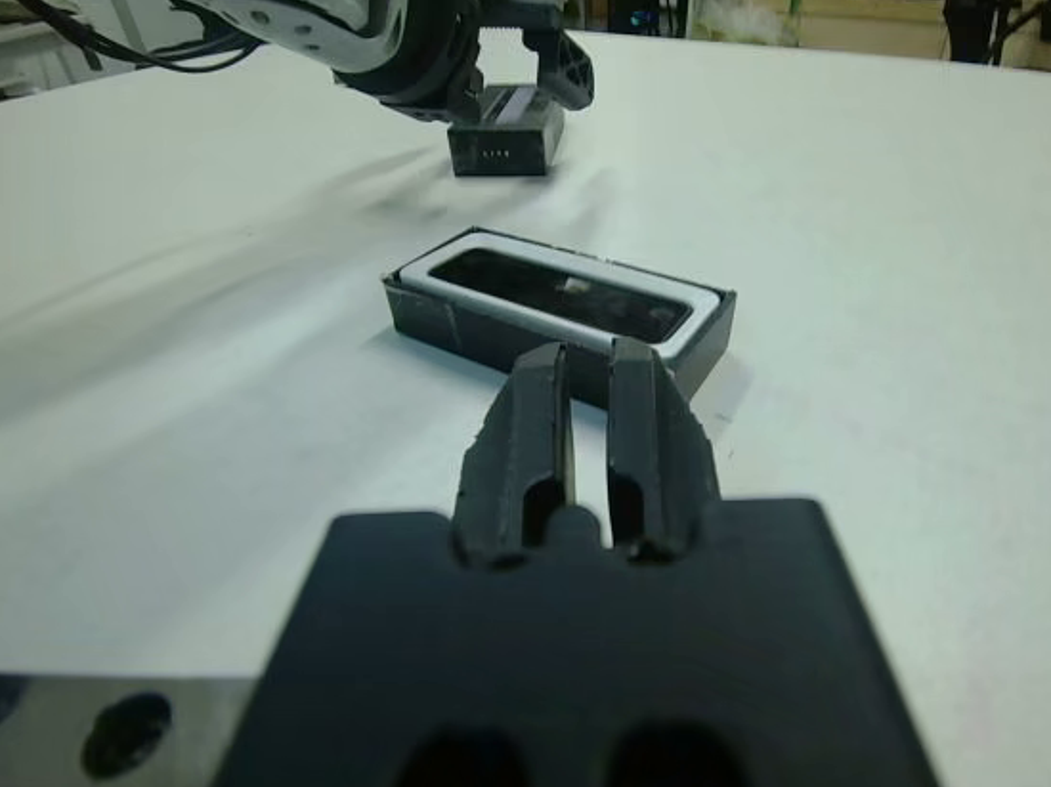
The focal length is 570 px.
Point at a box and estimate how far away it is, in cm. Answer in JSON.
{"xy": [704, 329], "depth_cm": 16.4}
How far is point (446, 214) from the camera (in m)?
0.28
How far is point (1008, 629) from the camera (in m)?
0.11
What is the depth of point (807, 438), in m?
0.16
